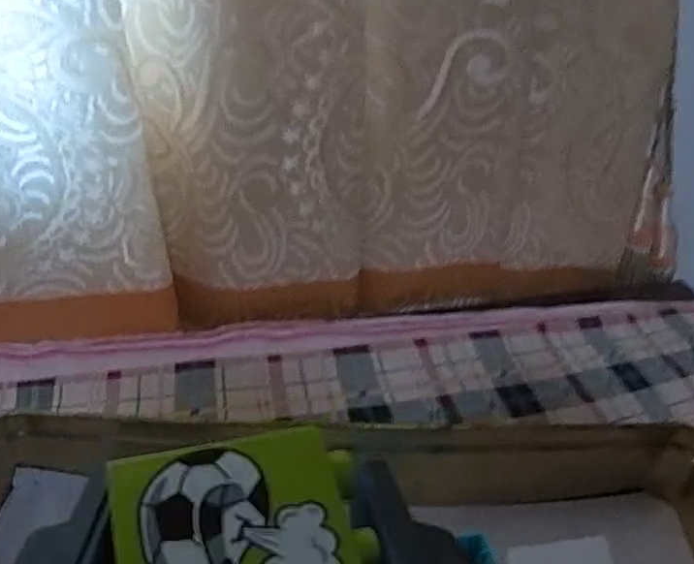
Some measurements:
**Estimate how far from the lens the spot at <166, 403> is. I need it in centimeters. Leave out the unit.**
27.7

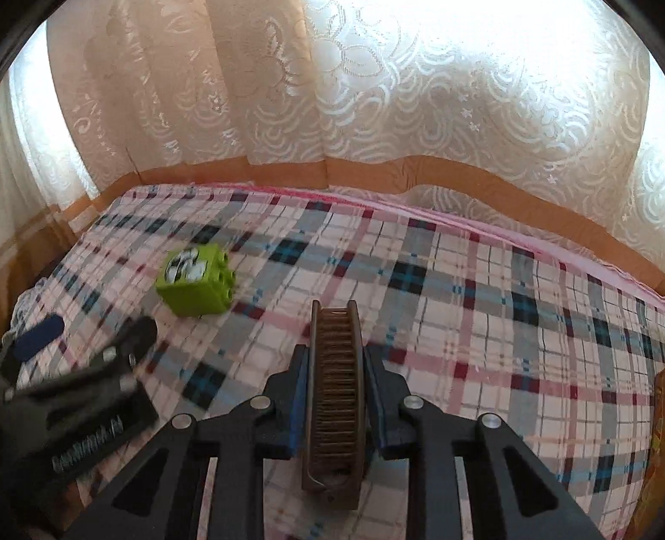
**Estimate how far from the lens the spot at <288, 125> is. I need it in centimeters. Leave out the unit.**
19.4

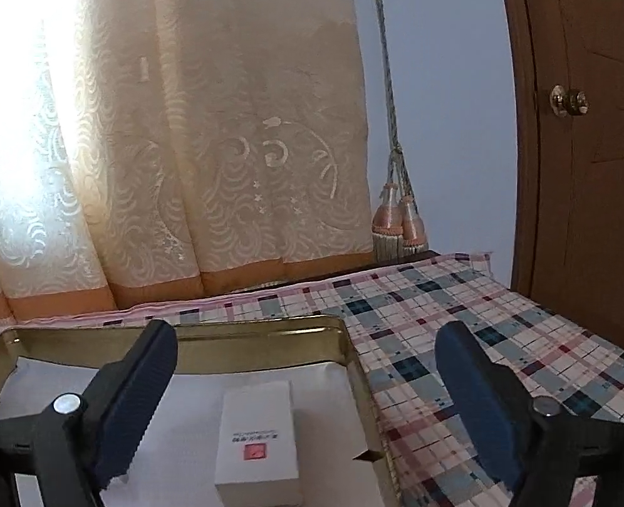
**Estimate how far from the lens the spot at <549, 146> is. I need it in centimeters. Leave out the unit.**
60.0

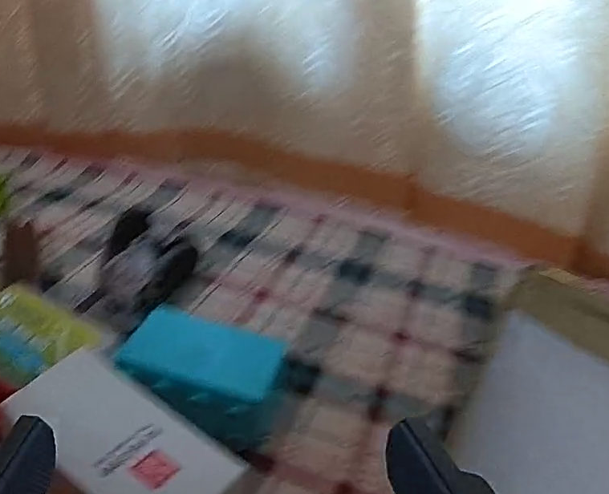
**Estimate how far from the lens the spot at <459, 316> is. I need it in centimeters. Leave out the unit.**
29.6

